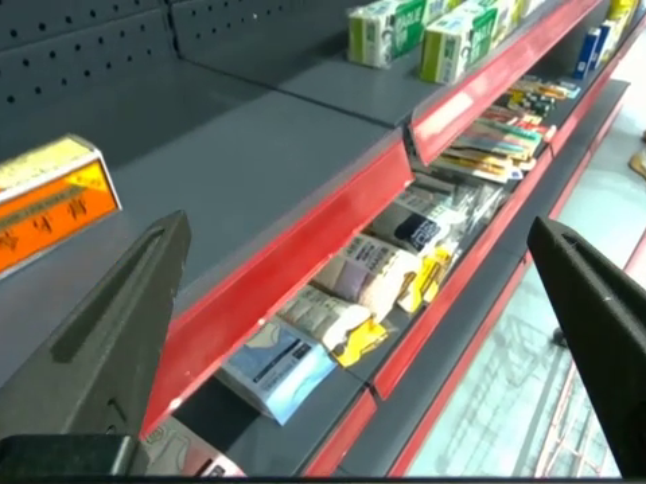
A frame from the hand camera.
**Compute the depth of the surface at (637,428) in camera coordinates.**
Around 0.086m.

**The surface at (74,59) is less than 0.6m from camera, true? True or false?**
True.

**Straight-line distance, the surface at (626,414) to the surface at (493,153)?**
I get 1.076m.

**Length of the straight line joining the surface at (74,59) and the surface at (335,346)?**
Estimated: 0.504m.

